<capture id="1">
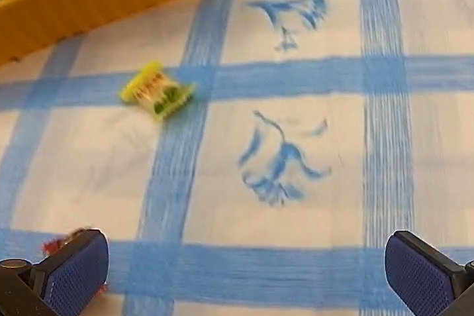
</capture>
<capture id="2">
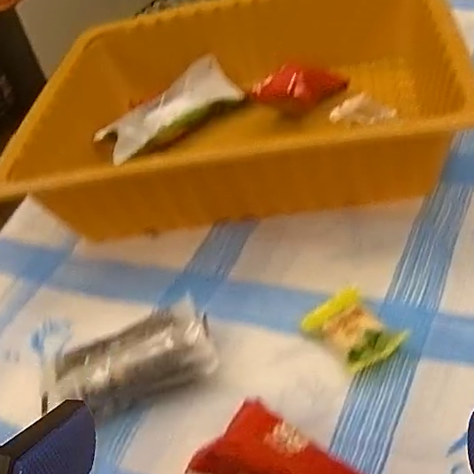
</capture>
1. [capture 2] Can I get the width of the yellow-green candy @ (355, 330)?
2.6 cm
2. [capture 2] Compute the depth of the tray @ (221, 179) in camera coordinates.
34.5 cm
